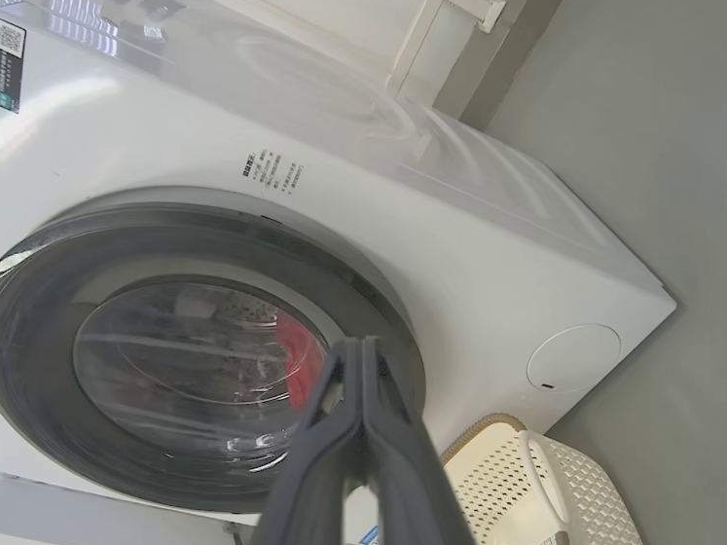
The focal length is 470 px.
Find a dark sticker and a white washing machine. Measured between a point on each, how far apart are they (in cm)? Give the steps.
Dark sticker: pixel (7, 50), depth ~ 33.9 cm
White washing machine: pixel (163, 208), depth ~ 36.5 cm
Offset in the image plane ~ 15.7 cm
Depth offset = 36.5 - 33.9 = 2.6 cm
Total distance = sqrt(offset in the image plane**2 + depth offset**2) = sqrt(15.7**2 + 2.6**2) = 15.9 cm
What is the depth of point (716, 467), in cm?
41.9
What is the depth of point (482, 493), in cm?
62.8
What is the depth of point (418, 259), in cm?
44.1
